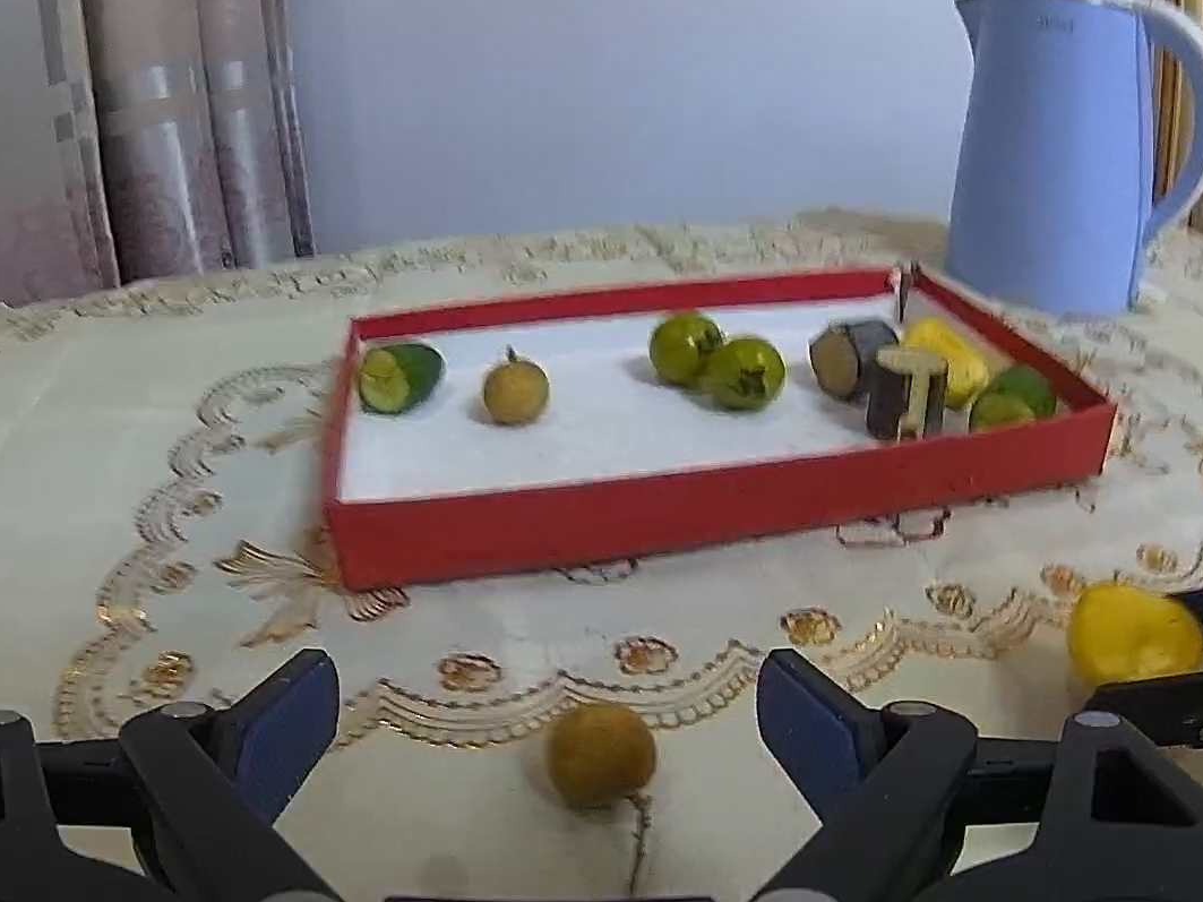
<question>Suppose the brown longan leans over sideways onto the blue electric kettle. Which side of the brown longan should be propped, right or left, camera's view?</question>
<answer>Right.</answer>
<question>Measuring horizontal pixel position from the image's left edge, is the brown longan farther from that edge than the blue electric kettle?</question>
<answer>No.</answer>
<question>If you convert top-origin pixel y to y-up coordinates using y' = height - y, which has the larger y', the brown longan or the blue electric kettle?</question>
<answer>The blue electric kettle.</answer>
